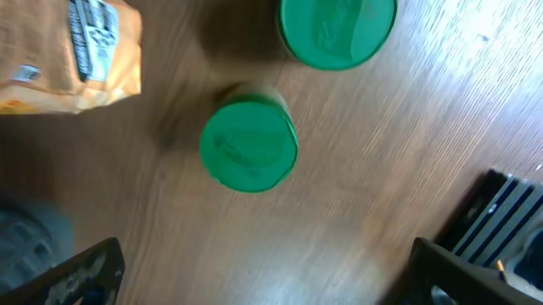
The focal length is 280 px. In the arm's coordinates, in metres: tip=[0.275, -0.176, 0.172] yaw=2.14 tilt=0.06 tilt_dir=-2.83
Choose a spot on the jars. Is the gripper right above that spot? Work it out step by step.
Jars: pixel (249, 146)
Spot straight below the gripper: (267, 151)
Gap right in the picture ~ -0.013 m
Gap up in the picture ~ 0.004 m
Picture right, in the arm's axes = (cos(yaw), sin(yaw)) = (cos(2.14), sin(2.14)) = (-0.539, 0.842)
Picture up, in the arm's axes = (-sin(yaw), cos(yaw)) = (-0.842, -0.539)
Move = gap right * picture right + gap up * picture up = -0.013 * (-0.539, 0.842) + 0.004 * (-0.842, -0.539) = (0.004, -0.013) m
Goal = tip + move = (0.275, -0.176) + (0.004, -0.013) = (0.279, -0.189) m
Length of the move = sqrt(0.004**2 + (-0.013)**2) = 0.014 m
Lined up (within 0.02 m)? 0.014 < 0.02, so yes
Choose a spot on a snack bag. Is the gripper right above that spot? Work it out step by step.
Snack bag: pixel (73, 51)
Spot straight below the gripper: (267, 151)
Gap right in the picture ~ -0.118 m
Gap up in the picture ~ 0.065 m
Picture right, in the arm's axes = (cos(yaw), sin(yaw)) = (cos(2.14), sin(2.14)) = (-0.539, 0.842)
Picture up, in the arm's axes = (-sin(yaw), cos(yaw)) = (-0.842, -0.539)
Move = gap right * picture right + gap up * picture up = -0.118 * (-0.539, 0.842) + 0.065 * (-0.842, -0.539) = (0.009, -0.134) m
Goal = tip + move = (0.275, -0.176) + (0.009, -0.134) = (0.284, -0.310) m
Length of the move = sqrt(0.009**2 + (-0.134)**2) = 0.134 m
Lined up (within 0.02 m)? 0.134 >= 0.02, so no
